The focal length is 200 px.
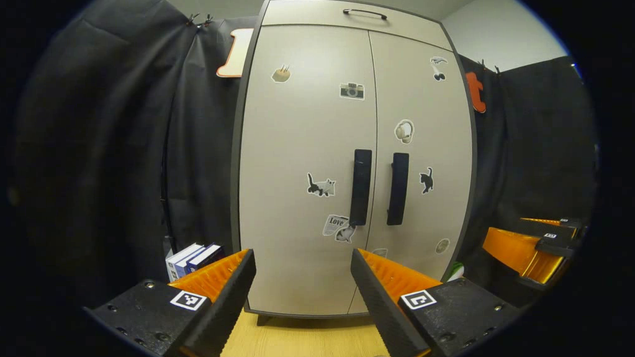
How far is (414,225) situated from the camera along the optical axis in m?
0.352

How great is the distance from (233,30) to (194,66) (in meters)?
0.281

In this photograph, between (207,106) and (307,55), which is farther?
(207,106)

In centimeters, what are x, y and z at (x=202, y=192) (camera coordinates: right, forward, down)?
(-45.0, 68.4, 7.1)

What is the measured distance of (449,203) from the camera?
1.136 ft

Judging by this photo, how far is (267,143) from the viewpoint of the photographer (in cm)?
32.8

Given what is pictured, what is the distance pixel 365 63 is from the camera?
320 millimetres

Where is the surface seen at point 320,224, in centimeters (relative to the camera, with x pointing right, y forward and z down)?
(0.6, 34.7, 9.4)

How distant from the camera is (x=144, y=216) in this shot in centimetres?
50.9

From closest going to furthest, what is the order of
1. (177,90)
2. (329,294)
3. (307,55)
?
(307,55), (329,294), (177,90)

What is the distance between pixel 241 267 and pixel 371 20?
549mm

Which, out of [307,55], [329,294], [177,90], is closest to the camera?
[307,55]

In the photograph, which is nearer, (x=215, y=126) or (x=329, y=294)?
(x=329, y=294)

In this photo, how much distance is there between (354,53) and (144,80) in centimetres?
68.9

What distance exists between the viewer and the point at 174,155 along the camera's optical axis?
0.604 m

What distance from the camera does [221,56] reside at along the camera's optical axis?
0.626m

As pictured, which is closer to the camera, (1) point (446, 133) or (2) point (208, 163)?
(1) point (446, 133)

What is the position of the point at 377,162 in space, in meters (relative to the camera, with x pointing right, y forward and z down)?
(0.106, 0.339, -0.031)

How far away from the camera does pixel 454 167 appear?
0.339 metres

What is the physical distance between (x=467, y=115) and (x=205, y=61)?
3.190 ft

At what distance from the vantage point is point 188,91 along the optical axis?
601 millimetres

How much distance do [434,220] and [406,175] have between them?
0.141 metres

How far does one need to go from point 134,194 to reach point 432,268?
36.52 inches
